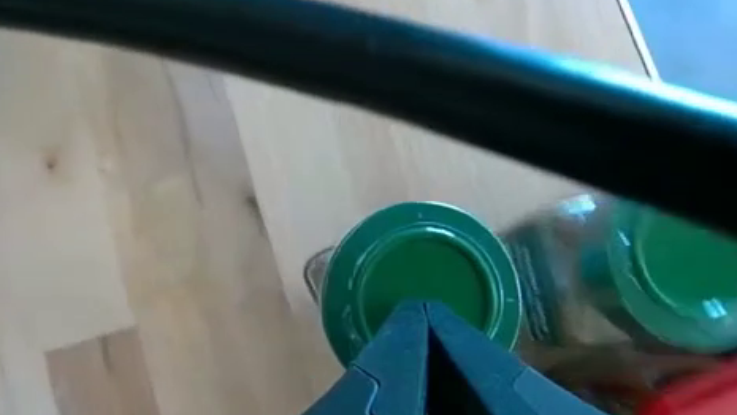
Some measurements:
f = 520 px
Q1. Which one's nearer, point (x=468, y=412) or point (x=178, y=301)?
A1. point (x=468, y=412)

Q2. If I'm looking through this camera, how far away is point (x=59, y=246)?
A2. approximately 24.6 cm

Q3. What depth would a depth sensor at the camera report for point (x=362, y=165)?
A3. approximately 22.3 cm

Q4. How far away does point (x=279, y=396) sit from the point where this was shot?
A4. approximately 24.4 cm

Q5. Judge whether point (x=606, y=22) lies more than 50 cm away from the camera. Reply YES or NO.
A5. NO

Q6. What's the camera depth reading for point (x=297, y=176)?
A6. approximately 22.0 cm

